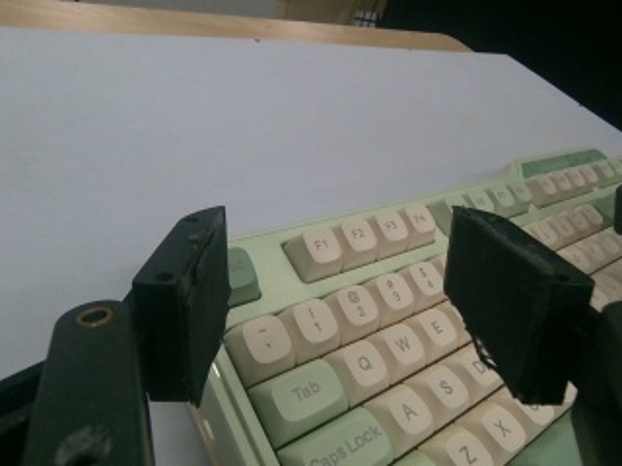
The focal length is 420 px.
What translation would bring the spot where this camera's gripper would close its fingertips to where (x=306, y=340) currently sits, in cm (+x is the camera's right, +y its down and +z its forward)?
(-0.7, 3.2, 2.3)

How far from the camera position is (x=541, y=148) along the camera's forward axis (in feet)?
1.308

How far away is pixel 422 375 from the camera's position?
0.480 ft

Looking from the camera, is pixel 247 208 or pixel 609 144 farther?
pixel 609 144

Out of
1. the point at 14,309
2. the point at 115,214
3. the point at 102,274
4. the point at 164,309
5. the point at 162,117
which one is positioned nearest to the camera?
the point at 164,309

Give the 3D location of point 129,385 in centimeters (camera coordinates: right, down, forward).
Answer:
(-2.4, 2.0, 5.4)

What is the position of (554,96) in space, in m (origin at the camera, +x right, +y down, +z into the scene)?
(0.300, -0.169, 0.527)

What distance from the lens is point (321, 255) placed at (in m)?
0.159

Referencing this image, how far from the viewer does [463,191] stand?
0.731ft

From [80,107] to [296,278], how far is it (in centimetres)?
17.1

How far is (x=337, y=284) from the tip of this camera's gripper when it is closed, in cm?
5.4

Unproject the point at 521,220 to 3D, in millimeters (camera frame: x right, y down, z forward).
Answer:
(116, -7, 236)

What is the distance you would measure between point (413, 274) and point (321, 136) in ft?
0.499

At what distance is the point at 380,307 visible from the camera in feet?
0.517

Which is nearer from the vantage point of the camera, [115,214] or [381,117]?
[115,214]

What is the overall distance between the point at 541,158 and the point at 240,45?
0.254m

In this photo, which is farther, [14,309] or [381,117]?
[381,117]

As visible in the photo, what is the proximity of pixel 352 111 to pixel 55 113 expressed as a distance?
8.12 inches

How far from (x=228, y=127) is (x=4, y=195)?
13.0cm

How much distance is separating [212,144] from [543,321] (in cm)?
21.8

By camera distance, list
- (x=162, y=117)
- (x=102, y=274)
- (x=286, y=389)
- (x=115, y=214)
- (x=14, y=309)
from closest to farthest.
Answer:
(x=286, y=389)
(x=14, y=309)
(x=102, y=274)
(x=115, y=214)
(x=162, y=117)

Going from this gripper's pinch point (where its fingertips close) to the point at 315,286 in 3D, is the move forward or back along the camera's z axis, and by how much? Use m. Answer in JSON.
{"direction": "forward", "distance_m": 0.047}

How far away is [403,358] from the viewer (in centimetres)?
14.6

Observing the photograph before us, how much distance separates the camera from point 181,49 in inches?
12.67

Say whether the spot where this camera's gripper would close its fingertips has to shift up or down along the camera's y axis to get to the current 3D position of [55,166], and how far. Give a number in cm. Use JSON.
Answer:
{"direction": "up", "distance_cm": 3.4}

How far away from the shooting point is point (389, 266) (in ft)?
0.582

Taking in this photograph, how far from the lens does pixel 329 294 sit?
0.159 metres
